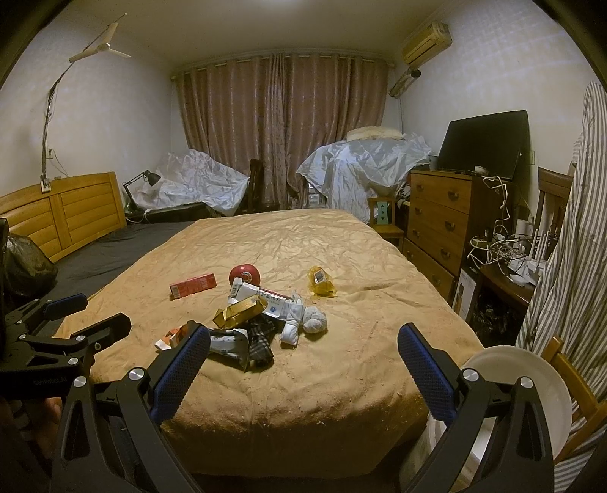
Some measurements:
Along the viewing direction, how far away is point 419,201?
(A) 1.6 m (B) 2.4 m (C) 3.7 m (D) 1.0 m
A
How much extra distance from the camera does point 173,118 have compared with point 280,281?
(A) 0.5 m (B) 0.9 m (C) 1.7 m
C
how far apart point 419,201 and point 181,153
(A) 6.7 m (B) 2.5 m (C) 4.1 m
B
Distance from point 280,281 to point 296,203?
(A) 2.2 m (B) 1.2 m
A
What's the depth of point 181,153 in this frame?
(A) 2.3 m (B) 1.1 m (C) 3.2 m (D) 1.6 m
A
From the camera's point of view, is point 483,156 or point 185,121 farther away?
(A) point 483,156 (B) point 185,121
B
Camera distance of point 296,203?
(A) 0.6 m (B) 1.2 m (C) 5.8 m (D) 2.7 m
D
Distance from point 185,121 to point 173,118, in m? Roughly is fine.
0.2 m
